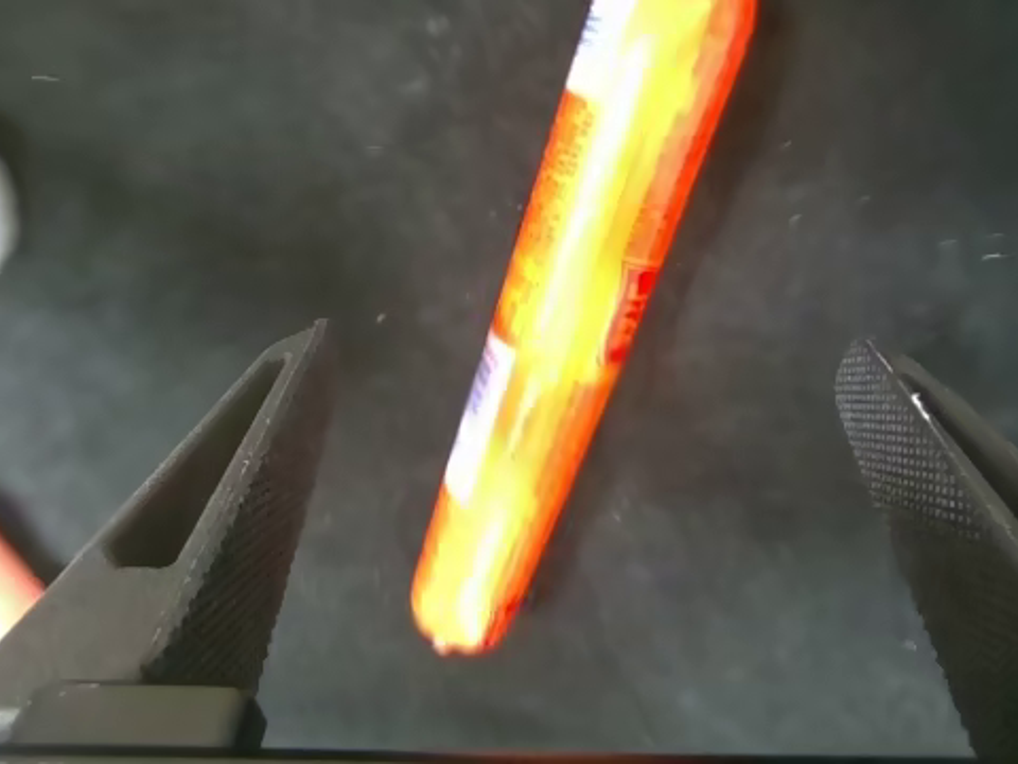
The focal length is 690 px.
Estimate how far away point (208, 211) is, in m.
0.16
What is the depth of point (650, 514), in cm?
18.1
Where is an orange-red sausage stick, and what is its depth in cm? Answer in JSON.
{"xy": [660, 49], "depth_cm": 11.3}
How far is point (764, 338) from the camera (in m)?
0.15
